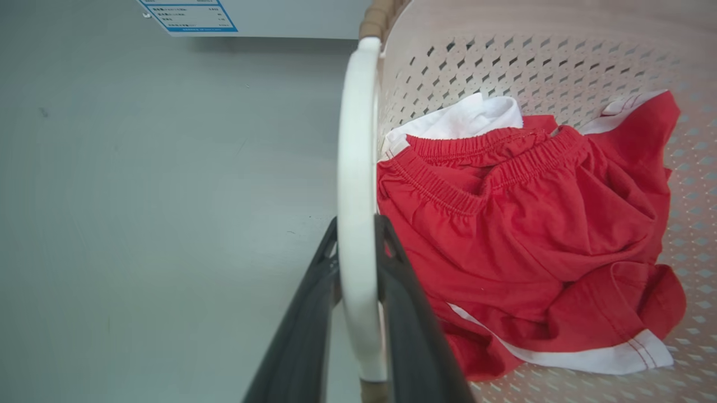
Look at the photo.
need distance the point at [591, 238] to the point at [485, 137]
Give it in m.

0.100

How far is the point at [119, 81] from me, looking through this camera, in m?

0.248

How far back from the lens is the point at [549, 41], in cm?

16.8

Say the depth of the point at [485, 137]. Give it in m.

0.203

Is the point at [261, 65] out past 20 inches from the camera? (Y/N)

N

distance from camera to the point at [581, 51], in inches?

6.8

